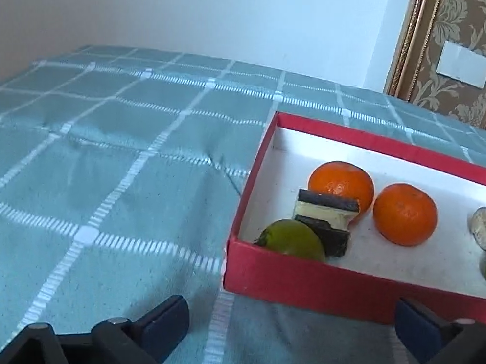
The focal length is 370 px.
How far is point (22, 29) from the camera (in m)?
0.60
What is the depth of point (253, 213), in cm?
23.1
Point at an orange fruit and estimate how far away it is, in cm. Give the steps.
Pixel: (404, 213)
Edges: (381, 191), (428, 237)
Apparent size = sqrt((428 - 381)**2 + (237 - 191)**2) = 66 px
Physical size ~ 4.4 cm
Distance from the camera = focal length * physical size / apparent size = 370 * 4.4 / 66 = 24.7 cm
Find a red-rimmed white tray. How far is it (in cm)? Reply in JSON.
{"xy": [439, 273], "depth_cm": 22.6}
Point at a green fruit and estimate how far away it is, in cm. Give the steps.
Pixel: (292, 237)
Edges: (263, 230), (322, 245)
Apparent size = sqrt((322 - 263)**2 + (245 - 230)**2) = 61 px
Physical size ~ 3.0 cm
Distance from the camera = focal length * physical size / apparent size = 370 * 3.0 / 61 = 18.2 cm
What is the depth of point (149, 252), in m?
0.19
